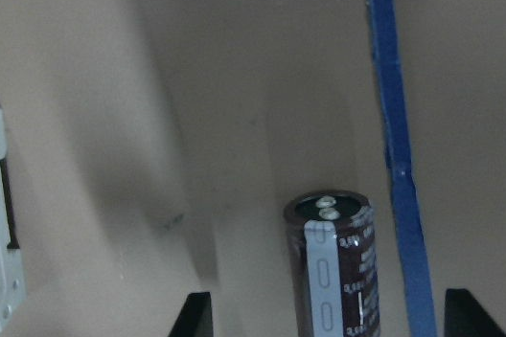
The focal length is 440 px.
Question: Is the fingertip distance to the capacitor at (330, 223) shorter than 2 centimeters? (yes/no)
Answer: no

